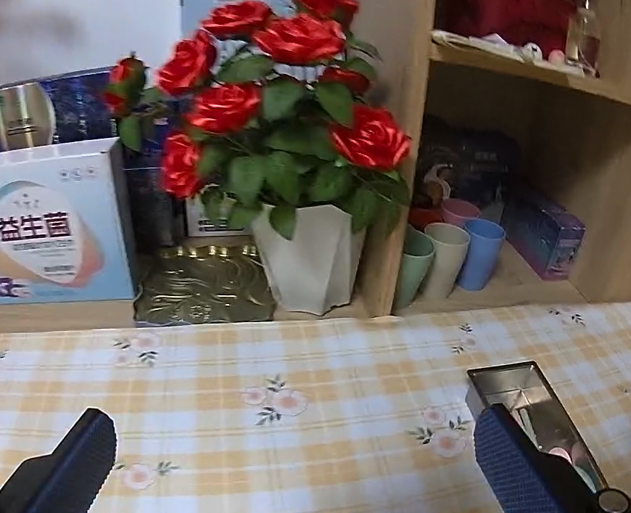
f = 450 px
Let me know how far beyond the point at [345, 232] the point at [440, 19] sits along the viewing direction. Report lengths in centimeters.
Answer: ~15.7 centimeters
Between the point at [345, 232] and the gold dish @ [205, 289], what's the distance (centimeters)?
Answer: ~25.4 centimeters
Distance of the point at [440, 19] relative to the point at [502, 305] (centimeters)?
Answer: ~50.7 centimeters
I want to know how far the point at [51, 56] is from the point at [215, 0]. Report lengths in centimeters.
Answer: ~34.0 centimeters
Find the distance between the gold dish @ [205, 289] and the camera. Report lengths in centimeters.
Answer: ~66.8 centimeters
Find the distance between the point at [502, 305] and the camera. Report lengths in centimeters.
Answer: ~67.9 centimeters
What distance separates the point at [57, 64] from the camera (centimeters)?
Answer: ~68.1 centimeters
Tell me how far it is between the point at [57, 64] and the point at [618, 121]. Report lengths in centimeters.
Answer: ~99.3 centimeters
